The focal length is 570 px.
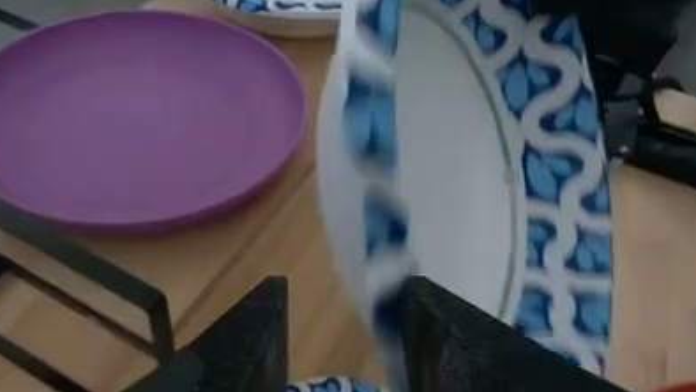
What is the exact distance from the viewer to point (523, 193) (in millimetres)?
248

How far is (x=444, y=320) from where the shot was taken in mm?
86

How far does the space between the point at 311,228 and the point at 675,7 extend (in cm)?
32.8

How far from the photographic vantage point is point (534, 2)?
0.22 metres

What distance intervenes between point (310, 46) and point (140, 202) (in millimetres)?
190

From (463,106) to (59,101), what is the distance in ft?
0.80

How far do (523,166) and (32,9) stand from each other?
266.5 centimetres

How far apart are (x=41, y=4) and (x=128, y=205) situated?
257.7 cm

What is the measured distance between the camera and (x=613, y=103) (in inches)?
24.70

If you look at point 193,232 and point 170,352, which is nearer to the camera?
point 170,352

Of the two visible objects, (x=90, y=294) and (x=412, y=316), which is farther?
(x=90, y=294)

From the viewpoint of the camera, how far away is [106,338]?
0.40 meters

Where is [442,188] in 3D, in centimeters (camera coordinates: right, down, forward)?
(3.4, -0.3, 21.6)

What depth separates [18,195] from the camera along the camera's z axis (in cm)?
27.3

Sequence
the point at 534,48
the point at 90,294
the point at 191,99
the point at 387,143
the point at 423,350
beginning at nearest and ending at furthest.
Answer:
the point at 423,350, the point at 387,143, the point at 534,48, the point at 90,294, the point at 191,99

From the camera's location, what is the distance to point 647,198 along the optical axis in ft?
2.00

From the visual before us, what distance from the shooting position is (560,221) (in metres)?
0.25

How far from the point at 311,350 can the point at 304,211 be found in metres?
0.14

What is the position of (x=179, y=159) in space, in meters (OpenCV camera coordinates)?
(-0.098, -0.021, 0.325)

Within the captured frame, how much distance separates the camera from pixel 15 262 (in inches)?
10.21

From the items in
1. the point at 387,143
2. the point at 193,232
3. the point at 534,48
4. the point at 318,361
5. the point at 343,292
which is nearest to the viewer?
the point at 387,143

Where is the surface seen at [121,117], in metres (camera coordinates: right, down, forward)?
(-0.139, -0.048, 0.340)

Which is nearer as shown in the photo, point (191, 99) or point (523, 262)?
point (523, 262)
